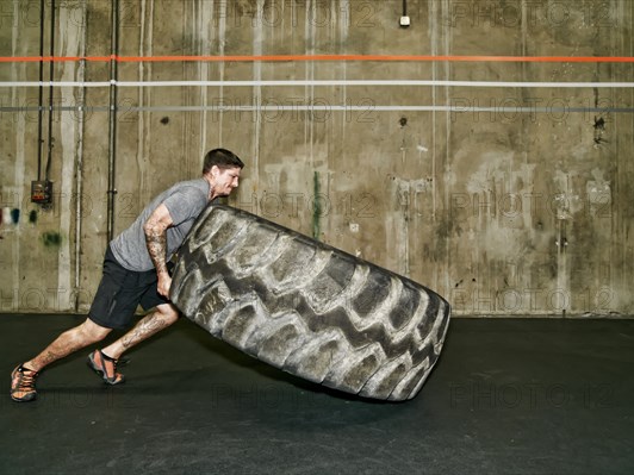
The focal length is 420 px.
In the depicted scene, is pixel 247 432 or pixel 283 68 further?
pixel 283 68

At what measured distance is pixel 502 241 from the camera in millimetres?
3819

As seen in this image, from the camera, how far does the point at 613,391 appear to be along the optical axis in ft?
6.81

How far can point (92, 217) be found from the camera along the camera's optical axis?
3972 mm

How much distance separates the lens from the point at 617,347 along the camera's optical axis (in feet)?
9.31

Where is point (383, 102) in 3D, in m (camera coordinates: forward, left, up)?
(3.90, -0.62, 1.26)

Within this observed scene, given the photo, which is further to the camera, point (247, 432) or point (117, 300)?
point (117, 300)

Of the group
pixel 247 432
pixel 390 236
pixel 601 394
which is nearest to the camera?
pixel 247 432

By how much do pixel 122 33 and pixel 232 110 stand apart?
4.26ft

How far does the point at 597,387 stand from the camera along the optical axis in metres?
2.12

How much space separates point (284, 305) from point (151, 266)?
2.84 ft

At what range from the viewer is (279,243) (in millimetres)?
1711

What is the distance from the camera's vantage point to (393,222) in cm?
385

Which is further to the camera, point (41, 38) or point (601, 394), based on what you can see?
point (41, 38)

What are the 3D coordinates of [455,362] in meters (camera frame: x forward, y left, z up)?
(2.54, -0.85, -0.77)

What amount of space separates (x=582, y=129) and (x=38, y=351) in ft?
15.5

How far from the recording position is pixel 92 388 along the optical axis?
2121 millimetres

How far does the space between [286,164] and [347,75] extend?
1018 mm

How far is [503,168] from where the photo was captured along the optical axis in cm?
384

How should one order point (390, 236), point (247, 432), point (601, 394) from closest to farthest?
1. point (247, 432)
2. point (601, 394)
3. point (390, 236)

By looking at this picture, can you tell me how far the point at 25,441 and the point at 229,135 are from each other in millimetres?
2917

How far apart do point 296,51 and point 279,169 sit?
1.13 metres

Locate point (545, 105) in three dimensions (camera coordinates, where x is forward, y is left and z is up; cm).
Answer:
(386, -214, 124)
